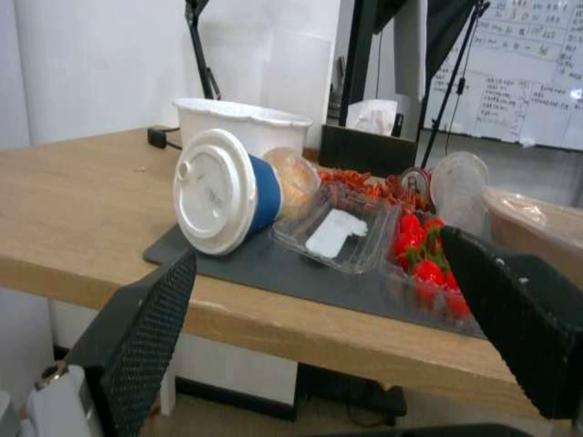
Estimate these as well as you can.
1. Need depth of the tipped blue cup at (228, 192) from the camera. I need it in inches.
9.6 in
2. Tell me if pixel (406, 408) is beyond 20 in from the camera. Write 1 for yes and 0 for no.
1
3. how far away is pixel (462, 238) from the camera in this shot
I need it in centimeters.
10.3 cm
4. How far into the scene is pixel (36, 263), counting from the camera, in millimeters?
221 mm
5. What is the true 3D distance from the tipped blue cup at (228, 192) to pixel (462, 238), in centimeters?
18.2 cm
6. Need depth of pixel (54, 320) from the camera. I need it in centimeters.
104.0 cm
